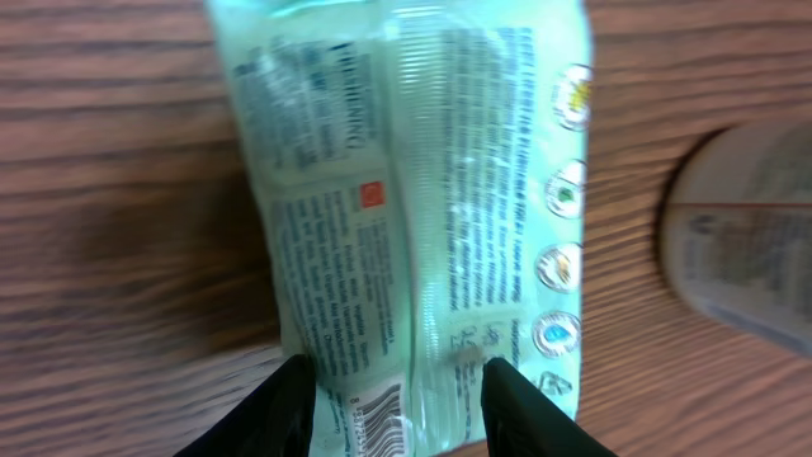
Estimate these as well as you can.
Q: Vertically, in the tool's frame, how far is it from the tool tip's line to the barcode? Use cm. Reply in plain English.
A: 1.6 centimeters down in the wrist view.
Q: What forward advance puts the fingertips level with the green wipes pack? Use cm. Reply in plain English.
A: 2.4 centimeters or so.
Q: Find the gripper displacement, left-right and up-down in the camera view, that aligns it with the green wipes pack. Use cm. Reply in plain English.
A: Jog 0.2 centimeters to the right and 5.9 centimeters up.
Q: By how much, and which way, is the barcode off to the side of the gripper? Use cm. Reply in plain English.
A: Just about 0.5 centimeters to the left.
